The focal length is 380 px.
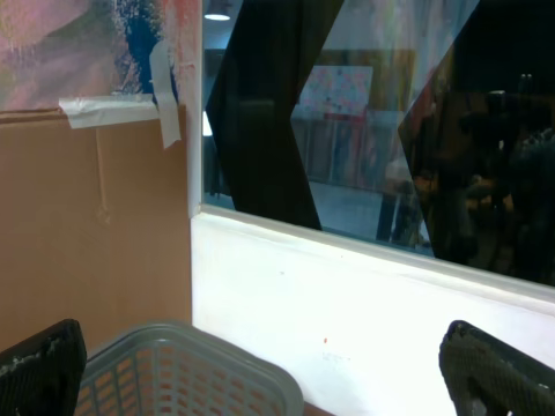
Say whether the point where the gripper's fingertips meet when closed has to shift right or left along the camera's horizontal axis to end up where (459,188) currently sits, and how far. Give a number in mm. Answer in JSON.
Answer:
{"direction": "right", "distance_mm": 299}

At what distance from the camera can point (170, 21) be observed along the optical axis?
688 millimetres

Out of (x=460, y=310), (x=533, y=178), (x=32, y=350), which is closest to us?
(x=32, y=350)

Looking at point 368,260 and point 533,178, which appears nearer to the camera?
point 533,178

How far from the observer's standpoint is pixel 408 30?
23.48 inches

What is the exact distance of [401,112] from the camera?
2.068 feet

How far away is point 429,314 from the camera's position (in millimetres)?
650

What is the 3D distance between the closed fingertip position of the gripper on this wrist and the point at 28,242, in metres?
0.564

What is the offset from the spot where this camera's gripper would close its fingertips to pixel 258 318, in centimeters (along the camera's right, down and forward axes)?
(-3.7, 21.0, 73.3)

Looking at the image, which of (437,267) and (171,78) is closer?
(437,267)

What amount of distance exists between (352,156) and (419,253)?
0.209 meters

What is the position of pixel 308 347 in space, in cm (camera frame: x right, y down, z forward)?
(6.3, 28.9, 78.2)

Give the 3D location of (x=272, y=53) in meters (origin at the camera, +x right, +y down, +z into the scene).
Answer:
(-0.010, -0.292, 0.710)

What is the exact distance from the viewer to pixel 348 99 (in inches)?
26.18

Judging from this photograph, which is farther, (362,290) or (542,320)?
(362,290)

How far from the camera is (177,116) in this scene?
0.745 meters

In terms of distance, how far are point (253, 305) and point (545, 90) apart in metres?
0.641

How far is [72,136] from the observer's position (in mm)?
559

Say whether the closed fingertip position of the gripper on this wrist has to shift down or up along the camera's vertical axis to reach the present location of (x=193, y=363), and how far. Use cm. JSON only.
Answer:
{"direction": "down", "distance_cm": 20.7}

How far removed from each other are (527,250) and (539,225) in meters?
0.042

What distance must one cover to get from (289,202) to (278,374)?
0.353m

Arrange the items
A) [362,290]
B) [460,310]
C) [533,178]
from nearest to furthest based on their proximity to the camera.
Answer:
[533,178] → [460,310] → [362,290]

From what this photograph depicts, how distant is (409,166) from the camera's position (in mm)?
645

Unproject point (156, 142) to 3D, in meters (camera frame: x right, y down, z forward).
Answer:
(-0.232, -0.126, 0.712)

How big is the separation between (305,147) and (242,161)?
0.490ft

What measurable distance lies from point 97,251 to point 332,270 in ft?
1.397

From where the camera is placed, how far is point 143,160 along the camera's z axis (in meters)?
0.691
